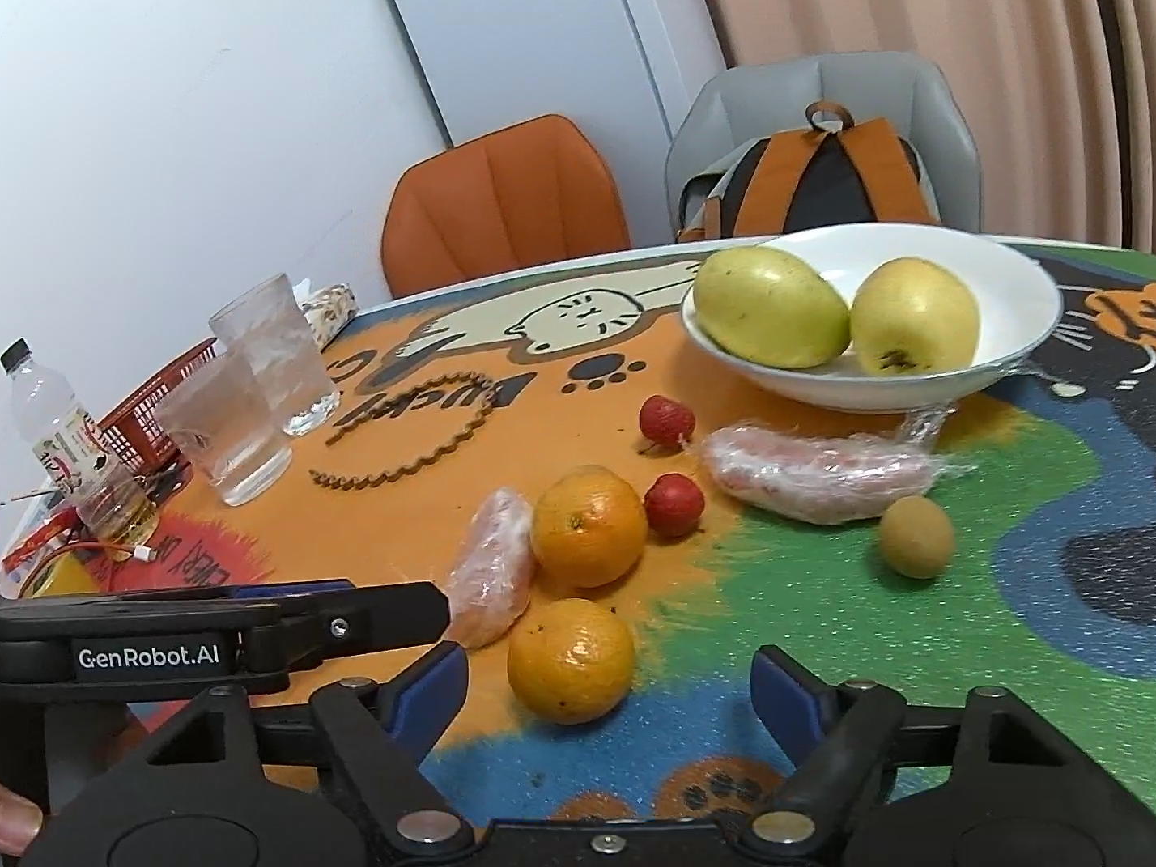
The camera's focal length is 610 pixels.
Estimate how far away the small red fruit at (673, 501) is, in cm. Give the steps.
True size ≈ 2.6 cm
Endpoints: (667, 474), (683, 538)
Size in the image = √((683 - 667)² + (538 - 474)²) = 66 px
Depth = focal length · true size / size in the image = 610 · 2.6 / 66 = 24.0 cm
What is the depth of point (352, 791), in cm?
6.4
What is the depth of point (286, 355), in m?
0.42
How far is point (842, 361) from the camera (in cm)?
28.5
